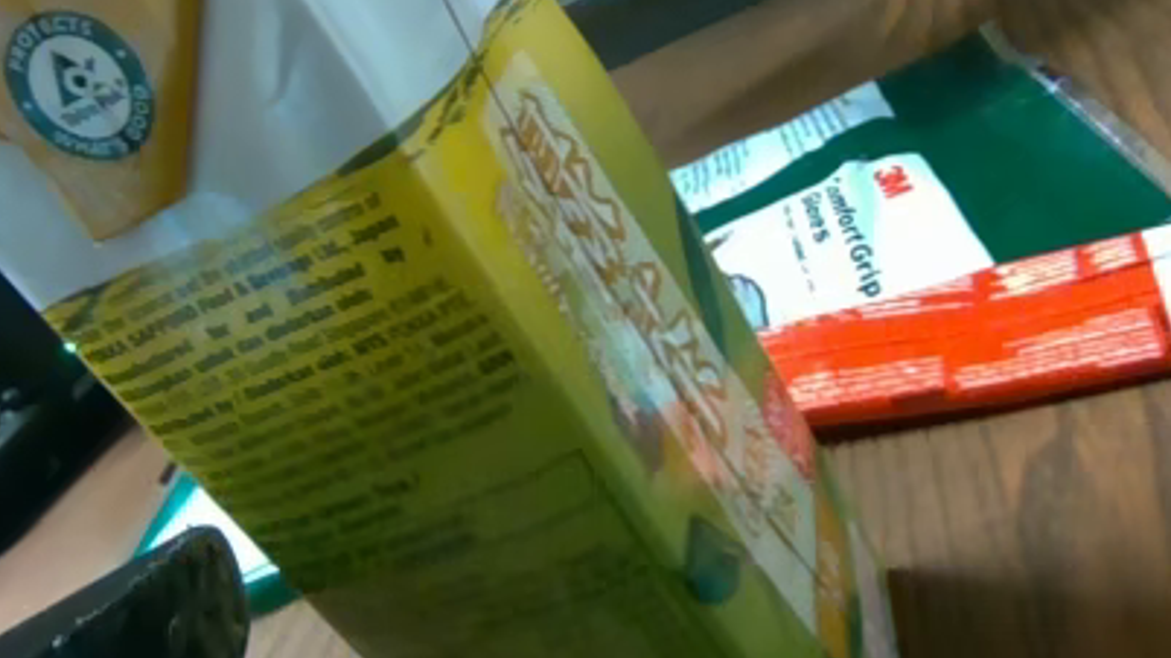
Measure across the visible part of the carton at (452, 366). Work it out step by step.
Physical span ≈ 6.4 cm
Edges: (223, 505), (689, 223)
Span in pixels = √((689 - 223)² + (505 - 223)²) = 545 px
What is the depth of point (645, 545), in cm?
8.5
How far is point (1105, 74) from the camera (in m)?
0.265
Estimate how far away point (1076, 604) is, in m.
0.137
